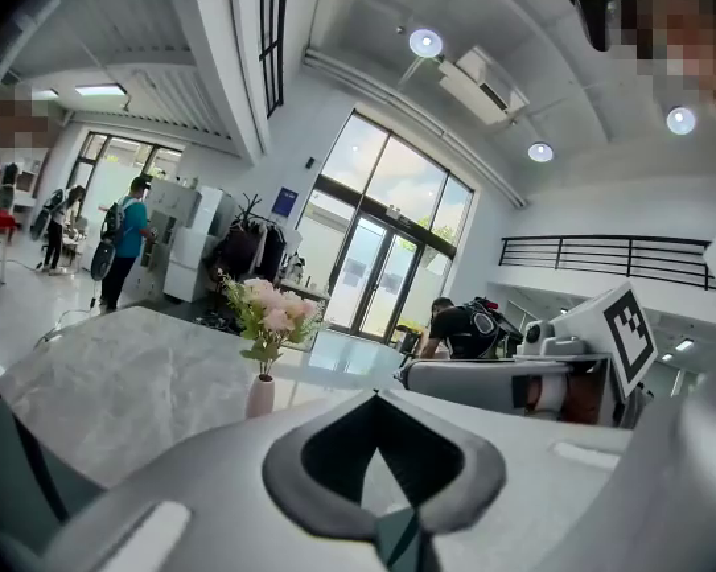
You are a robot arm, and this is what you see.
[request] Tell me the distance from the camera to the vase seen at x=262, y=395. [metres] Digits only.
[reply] 0.34
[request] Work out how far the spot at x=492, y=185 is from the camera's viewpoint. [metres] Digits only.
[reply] 4.28
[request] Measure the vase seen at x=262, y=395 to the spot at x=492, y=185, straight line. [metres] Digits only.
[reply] 6.09
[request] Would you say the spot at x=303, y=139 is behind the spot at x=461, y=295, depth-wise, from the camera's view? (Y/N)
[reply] N
